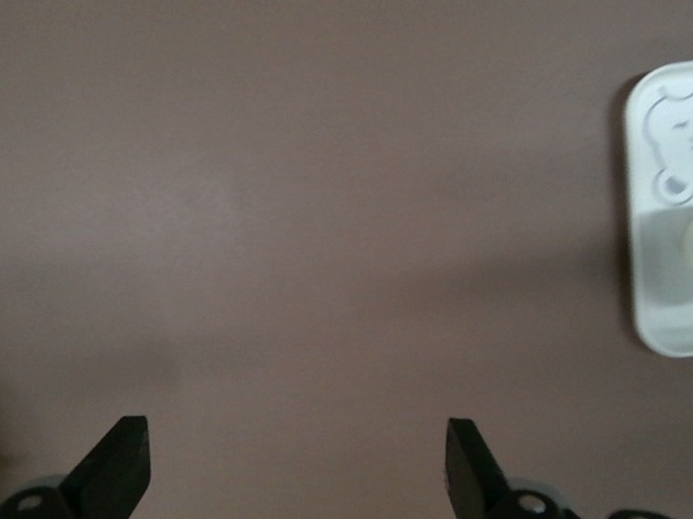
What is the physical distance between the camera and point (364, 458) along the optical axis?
0.439 m

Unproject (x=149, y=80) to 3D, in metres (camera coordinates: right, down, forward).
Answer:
(-0.163, -0.148, 0.409)

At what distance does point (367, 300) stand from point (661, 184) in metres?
0.245

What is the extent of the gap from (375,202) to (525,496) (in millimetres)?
319

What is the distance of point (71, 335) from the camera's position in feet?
1.446

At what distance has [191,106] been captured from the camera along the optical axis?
40.9cm

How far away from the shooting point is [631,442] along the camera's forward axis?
0.425 metres

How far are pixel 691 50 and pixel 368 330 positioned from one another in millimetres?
326

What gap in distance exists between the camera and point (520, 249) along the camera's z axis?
1.344 feet

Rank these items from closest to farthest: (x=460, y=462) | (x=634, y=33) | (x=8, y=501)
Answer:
(x=8, y=501) → (x=460, y=462) → (x=634, y=33)

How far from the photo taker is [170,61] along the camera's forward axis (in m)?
0.406

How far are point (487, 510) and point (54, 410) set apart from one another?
1.505 ft

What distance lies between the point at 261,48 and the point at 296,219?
0.140 m

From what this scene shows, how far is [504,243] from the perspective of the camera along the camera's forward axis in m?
0.410

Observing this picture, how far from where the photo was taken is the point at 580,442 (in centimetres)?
42.7

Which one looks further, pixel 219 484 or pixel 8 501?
pixel 219 484

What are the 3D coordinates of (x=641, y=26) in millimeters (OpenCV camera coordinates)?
(222, -176, 384)

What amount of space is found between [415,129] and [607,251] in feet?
0.591

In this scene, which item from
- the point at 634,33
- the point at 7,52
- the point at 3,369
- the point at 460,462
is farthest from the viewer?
the point at 3,369

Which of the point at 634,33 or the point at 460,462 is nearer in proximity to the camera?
the point at 460,462

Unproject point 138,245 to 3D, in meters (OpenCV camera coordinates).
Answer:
(-0.178, -0.012, 0.427)

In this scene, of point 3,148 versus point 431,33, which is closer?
point 431,33

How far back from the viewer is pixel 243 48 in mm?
402
